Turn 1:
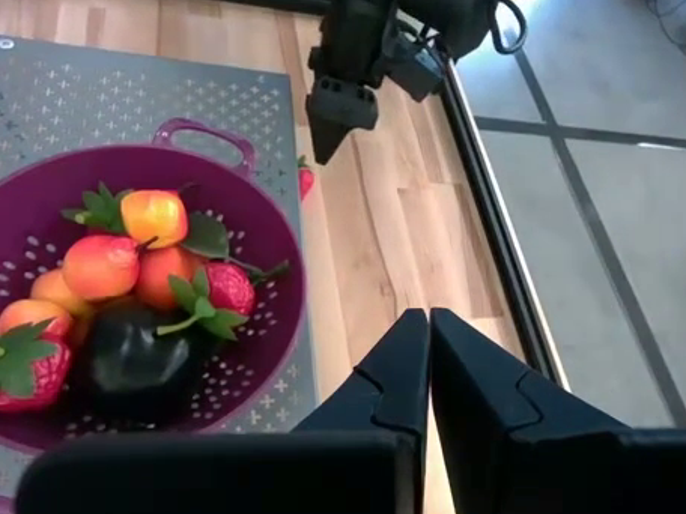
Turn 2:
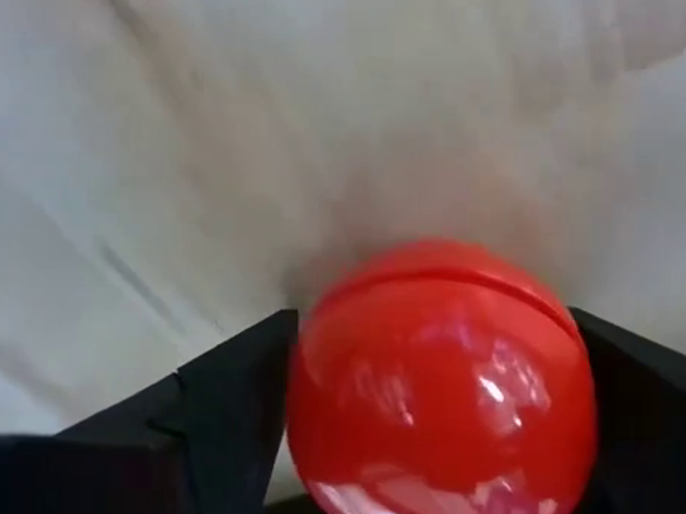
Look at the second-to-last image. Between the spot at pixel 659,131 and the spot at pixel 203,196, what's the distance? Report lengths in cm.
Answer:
Roughly 273.8 cm
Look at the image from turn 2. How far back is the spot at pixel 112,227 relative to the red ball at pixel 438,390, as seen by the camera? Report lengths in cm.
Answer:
Roughly 2.6 cm
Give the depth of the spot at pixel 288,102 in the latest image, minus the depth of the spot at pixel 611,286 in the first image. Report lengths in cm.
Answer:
-167.2 cm
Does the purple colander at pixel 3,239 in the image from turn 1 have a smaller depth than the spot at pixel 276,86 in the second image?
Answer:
No
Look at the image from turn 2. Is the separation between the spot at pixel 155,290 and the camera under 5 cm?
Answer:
No
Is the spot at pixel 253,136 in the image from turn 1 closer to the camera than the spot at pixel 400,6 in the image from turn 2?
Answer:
No
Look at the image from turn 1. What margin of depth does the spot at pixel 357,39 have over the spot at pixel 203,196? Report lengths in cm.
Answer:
Roughly 13.7 cm
